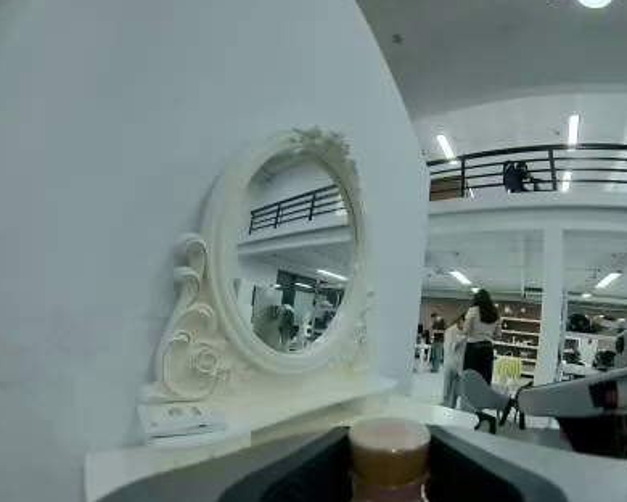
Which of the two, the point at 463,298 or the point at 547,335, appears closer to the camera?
the point at 547,335

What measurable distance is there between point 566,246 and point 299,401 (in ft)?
12.273

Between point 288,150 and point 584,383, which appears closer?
point 584,383

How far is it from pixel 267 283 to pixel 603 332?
349.5 cm

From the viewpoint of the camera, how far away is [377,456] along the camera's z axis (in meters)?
0.063

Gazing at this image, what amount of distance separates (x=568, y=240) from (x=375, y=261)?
3060 millimetres

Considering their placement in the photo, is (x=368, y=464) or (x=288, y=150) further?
(x=288, y=150)

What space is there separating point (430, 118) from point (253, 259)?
4.759 metres

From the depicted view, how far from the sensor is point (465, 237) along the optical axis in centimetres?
307.1

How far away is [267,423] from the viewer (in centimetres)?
39.7

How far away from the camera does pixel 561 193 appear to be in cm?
189.5

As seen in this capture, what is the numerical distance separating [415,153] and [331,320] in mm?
1110

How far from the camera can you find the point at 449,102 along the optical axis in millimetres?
3610

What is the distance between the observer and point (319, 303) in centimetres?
74.7

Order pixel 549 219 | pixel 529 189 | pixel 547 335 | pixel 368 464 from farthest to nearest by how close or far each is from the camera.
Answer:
1. pixel 529 189
2. pixel 549 219
3. pixel 547 335
4. pixel 368 464

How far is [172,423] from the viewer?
1.071 feet

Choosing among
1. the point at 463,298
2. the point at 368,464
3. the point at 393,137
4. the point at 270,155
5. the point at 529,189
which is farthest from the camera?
the point at 463,298

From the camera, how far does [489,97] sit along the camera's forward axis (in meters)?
3.191

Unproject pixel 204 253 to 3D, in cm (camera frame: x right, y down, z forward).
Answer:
(-21.1, 0.0, 48.4)

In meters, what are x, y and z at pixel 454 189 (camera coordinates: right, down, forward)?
(1.976, -0.999, 3.191)

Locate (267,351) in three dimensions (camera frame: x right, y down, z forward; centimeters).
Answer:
(-11.6, 22.9, 54.9)

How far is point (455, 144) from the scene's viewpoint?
4167mm

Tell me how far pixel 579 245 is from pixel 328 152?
3504mm
